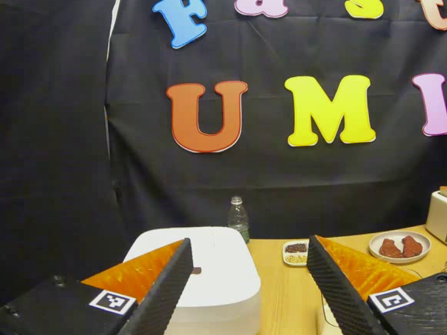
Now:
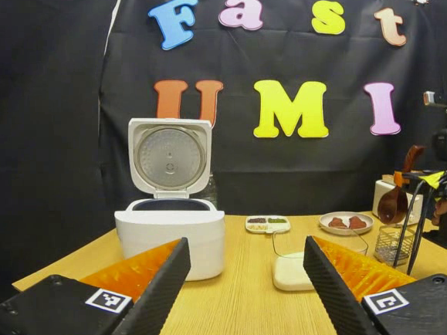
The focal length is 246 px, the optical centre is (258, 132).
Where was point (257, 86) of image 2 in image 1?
[288, 84]
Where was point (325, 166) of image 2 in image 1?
[372, 176]
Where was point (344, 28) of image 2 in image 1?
[383, 12]
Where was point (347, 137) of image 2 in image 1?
[396, 140]
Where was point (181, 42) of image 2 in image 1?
[193, 37]
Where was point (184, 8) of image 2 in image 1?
out of view
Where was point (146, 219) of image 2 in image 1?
hidden
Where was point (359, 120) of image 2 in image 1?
[409, 119]
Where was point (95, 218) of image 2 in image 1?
[113, 245]
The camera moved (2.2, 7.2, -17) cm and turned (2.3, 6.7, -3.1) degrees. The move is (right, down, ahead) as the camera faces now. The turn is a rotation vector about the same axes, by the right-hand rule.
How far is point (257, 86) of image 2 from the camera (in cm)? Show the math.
Match in image 1: (288, 84)
Lens distortion: too large to triangulate
Depth by eye ≈ 106.2 cm
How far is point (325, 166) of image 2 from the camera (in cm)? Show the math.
Match in image 1: (372, 176)
Lens distortion: too large to triangulate
Depth by eye ≈ 102.8 cm
